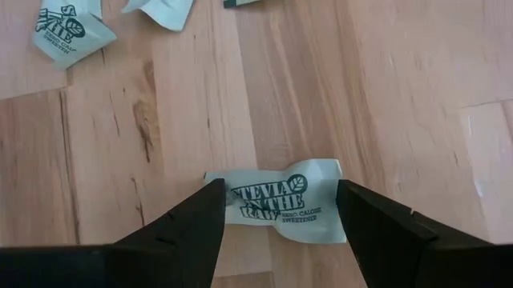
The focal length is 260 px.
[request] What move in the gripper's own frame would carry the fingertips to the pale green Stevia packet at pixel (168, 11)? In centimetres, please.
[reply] 5.8 left, then 7.4 up, then 5.3 forward
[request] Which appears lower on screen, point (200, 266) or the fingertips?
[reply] Point (200, 266).
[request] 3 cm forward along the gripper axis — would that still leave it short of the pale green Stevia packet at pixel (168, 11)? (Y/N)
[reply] Y.
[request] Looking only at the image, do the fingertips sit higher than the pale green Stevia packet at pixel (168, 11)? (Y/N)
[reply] N.
